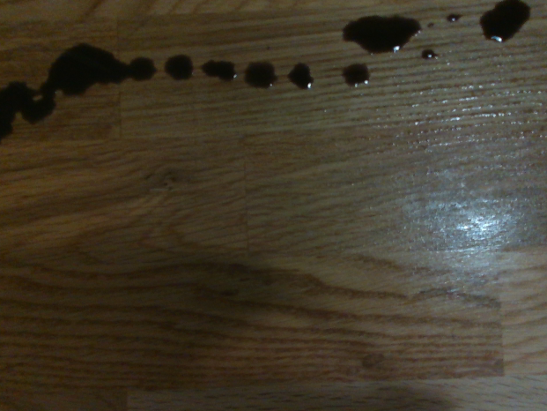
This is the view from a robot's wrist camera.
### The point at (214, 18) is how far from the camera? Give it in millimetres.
198 mm.

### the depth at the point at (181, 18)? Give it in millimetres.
199 mm.

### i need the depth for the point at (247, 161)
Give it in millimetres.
197 mm.

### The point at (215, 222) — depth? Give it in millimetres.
196 mm.

